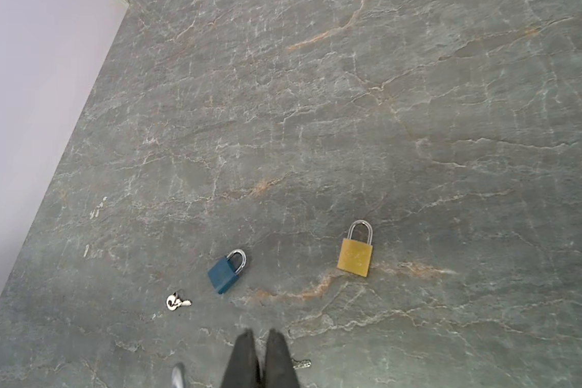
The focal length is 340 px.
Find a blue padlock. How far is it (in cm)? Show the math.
Position in the image: (224, 274)
Endpoints: (212, 285), (245, 253)
Apparent size = sqrt((245 - 212)^2 + (285 - 253)^2) = 46 px
True size ≈ 4.3 cm
Depth = focal length * true size / apparent size = 340 * 4.3 / 46 = 31.8 cm
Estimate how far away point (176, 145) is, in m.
0.458
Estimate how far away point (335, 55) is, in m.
0.383
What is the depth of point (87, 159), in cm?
55.3
